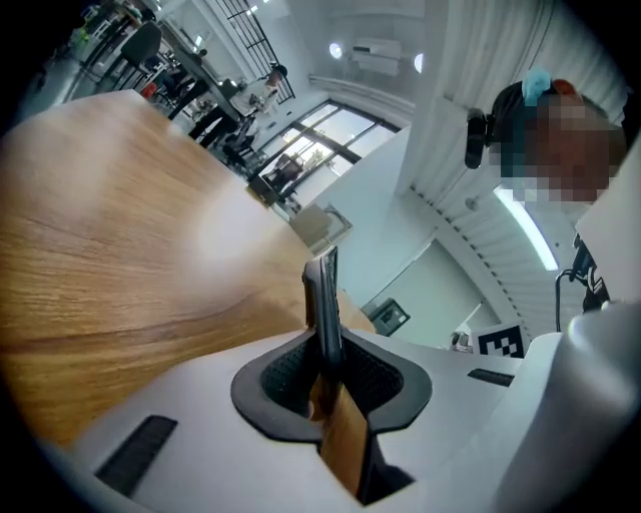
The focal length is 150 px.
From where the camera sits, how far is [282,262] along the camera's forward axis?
352mm

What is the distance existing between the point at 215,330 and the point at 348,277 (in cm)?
276.3

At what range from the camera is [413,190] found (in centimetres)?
274.8

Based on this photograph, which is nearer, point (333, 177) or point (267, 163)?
point (333, 177)

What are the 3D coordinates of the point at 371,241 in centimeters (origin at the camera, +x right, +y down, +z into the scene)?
(88.1, -24.3, 281.4)

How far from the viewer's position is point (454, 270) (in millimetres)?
2502

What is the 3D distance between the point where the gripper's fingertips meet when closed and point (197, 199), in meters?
0.276

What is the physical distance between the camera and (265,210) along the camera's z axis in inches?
26.11

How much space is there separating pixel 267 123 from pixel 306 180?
2931 millimetres

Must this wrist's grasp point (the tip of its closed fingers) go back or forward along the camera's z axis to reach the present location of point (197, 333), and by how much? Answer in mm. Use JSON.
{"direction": "back", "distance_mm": 30}

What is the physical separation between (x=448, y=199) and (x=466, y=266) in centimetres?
133.8

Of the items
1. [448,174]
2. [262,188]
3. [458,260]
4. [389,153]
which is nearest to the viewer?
[262,188]

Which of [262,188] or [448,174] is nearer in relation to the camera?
[262,188]

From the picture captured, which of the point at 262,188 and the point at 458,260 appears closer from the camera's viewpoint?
the point at 262,188

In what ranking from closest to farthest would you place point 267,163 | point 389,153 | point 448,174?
point 448,174 < point 389,153 < point 267,163

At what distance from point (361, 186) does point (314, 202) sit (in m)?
1.034

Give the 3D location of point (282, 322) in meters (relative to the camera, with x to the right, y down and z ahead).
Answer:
(-0.052, 0.084, 0.176)

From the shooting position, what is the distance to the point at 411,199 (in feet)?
9.059

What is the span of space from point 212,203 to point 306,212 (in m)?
2.845

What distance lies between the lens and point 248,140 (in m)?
3.675

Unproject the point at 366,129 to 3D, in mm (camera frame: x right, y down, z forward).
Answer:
(1204, -3653, 3618)

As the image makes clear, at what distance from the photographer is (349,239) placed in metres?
2.891

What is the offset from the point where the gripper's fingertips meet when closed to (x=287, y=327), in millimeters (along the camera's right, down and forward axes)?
(-54, 37, 66)

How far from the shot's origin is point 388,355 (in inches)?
2.68

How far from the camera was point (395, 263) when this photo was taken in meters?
2.680

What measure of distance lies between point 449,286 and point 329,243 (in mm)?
2536

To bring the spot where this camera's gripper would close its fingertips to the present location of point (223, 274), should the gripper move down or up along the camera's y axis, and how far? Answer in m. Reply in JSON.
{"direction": "up", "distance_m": 0.032}
